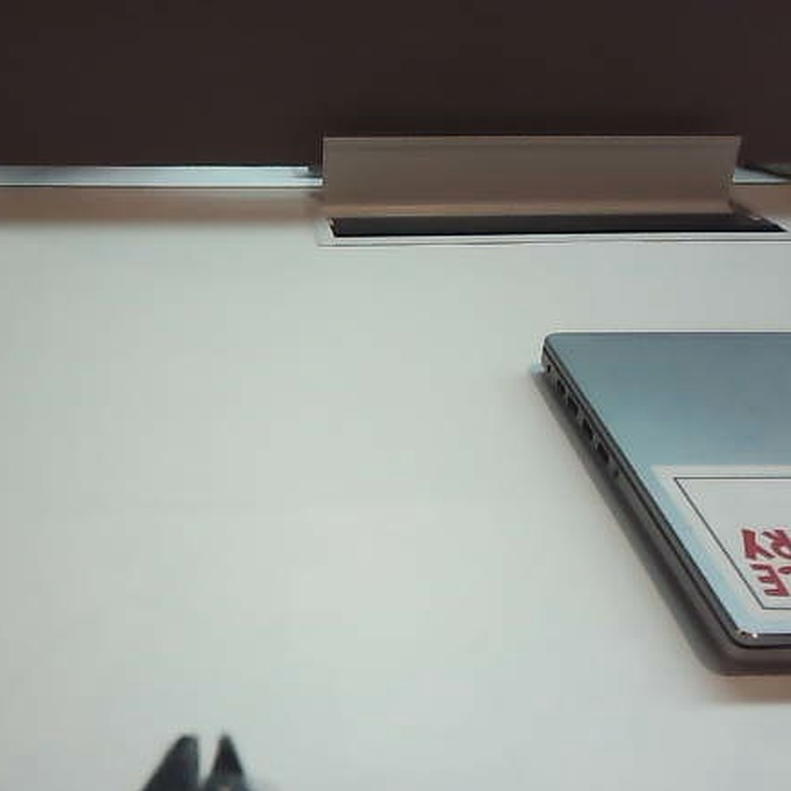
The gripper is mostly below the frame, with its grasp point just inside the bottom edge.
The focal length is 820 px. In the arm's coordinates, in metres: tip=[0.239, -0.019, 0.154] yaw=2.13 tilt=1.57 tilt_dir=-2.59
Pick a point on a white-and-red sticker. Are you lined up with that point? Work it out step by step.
White-and-red sticker: at (771, 527)
Spot straight below the gripper: below the image
Error right in the image ≈ 0.195 m
Error up in the image ≈ 0.199 m
Image right, in the arm's axes = (cos(yaw), sin(yaw)) = (cos(2.13), sin(2.13)) = (-0.531, 0.848)
Image up, in the arm's axes = (-sin(yaw), cos(yaw)) = (-0.848, -0.531)
Move = error right * image right + error up * image up = 0.195 * (-0.531, 0.848) + 0.199 * (-0.848, -0.531) = (-0.272, 0.060) m
Target = tip + move = (0.239, -0.019) + (-0.272, 0.060) = (-0.033, 0.041) m
Length of the move = sqrt((-0.272)^2 + 0.060^2) = 0.279 m
Lined up (within 0.02 m)? 0.279 >= 0.02, so no
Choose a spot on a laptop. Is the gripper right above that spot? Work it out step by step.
Laptop: at (715, 430)
Spot straight below the gripper: below the image
Error right in the image ≈ 0.204 m
Error up in the image ≈ 0.269 m
Image right, in the arm's axes = (cos(yaw), sin(yaw)) = (cos(2.13), sin(2.13)) = (-0.531, 0.848)
Image up, in the arm's axes = (-sin(yaw), cos(yaw)) = (-0.848, -0.531)
Move = error right * image right + error up * image up = 0.204 * (-0.531, 0.848) + 0.269 * (-0.848, -0.531) = (-0.336, 0.030) m
Target = tip + move = (0.239, -0.019) + (-0.336, 0.030) = (-0.097, 0.011) m
Length of the move = sqrt((-0.336)^2 + 0.030^2) = 0.337 m
Lined up (within 0.02 m)? 0.337 >= 0.02, so no
